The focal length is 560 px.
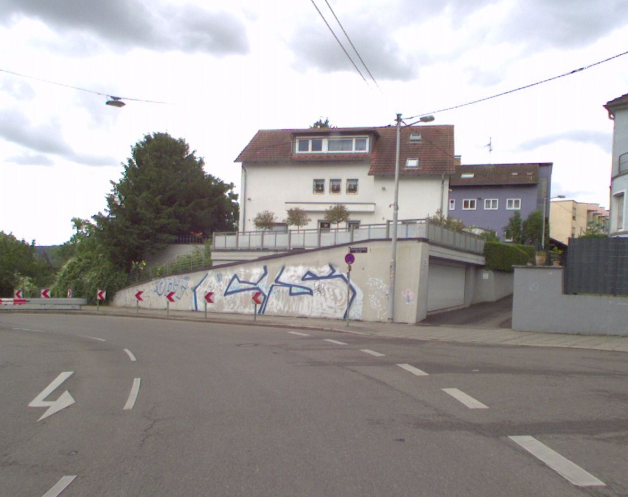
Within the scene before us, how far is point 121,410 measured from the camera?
754cm

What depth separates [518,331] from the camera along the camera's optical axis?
19.1 metres

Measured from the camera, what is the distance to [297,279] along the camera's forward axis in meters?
26.6

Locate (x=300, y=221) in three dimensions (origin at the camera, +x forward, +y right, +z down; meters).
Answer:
(29.05, -0.72, -1.28)

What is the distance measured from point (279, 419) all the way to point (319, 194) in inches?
1142

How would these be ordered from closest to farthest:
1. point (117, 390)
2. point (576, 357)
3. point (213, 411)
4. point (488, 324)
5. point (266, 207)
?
point (213, 411)
point (117, 390)
point (576, 357)
point (488, 324)
point (266, 207)

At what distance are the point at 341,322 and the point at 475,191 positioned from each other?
35007 millimetres

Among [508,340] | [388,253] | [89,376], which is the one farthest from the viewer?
[388,253]

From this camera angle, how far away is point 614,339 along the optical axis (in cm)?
1644

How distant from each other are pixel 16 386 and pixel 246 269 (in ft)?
62.8

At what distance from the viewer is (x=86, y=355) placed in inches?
587

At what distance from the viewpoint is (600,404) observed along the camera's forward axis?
7113mm

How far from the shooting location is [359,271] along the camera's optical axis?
24.4 metres

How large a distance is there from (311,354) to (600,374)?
252 inches

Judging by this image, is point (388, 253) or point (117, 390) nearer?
point (117, 390)

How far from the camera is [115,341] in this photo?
18553 mm

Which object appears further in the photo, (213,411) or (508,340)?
(508,340)

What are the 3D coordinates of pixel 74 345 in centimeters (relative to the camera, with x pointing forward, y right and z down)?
(1751, -763, 307)

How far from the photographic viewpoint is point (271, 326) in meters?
21.7

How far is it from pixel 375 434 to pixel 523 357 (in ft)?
25.0

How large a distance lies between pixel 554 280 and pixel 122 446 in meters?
15.7

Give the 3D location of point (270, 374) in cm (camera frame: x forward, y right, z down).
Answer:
(1067, -85, 241)

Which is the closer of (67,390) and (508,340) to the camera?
(67,390)
